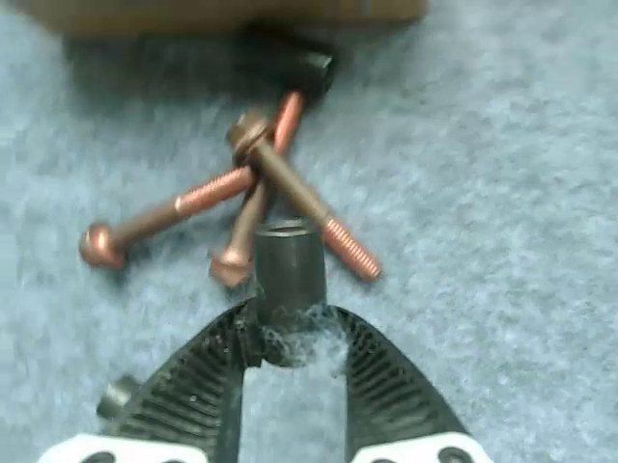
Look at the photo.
The point at (286, 390) has a depth from the camera of 0.171 m.
Measured from the camera, the point at (435, 277) is 0.164 m away.
The picture puts the point at (98, 248) at a depth of 0.167 m.
The point at (28, 187) has a depth from the camera of 0.187 m.
